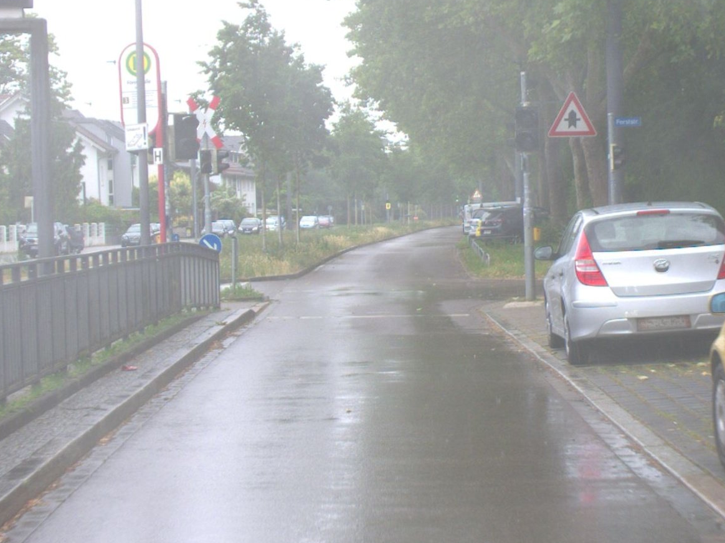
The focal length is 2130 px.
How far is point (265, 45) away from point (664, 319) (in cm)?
3696

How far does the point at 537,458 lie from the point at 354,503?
24.0 meters

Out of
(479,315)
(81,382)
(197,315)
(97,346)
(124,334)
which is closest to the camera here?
(81,382)

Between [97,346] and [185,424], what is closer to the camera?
[185,424]

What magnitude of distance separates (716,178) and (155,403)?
49862 mm

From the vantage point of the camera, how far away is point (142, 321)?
20.9 meters

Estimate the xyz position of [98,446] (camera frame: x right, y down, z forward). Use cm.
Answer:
(-164, 109, 1333)

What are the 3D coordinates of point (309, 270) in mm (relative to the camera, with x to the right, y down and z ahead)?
(-1282, -15, 51966)

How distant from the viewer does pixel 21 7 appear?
16694mm

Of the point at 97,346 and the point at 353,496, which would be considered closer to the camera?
the point at 353,496

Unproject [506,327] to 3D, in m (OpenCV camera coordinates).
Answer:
(1.95, 0.76, 28.99)

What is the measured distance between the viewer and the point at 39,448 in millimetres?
12995

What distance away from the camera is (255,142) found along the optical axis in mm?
49566

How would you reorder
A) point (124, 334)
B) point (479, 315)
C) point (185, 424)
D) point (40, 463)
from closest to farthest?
point (40, 463) → point (185, 424) → point (124, 334) → point (479, 315)

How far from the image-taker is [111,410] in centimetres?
1556

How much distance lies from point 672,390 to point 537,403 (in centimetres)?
1765

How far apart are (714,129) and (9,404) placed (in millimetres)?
47702

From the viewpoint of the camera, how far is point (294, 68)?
5571cm

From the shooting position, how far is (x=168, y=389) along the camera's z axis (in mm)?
17706

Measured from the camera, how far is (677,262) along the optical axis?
762 inches

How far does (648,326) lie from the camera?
19.3 metres

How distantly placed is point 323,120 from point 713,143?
36.3ft

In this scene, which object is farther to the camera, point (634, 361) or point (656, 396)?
point (634, 361)
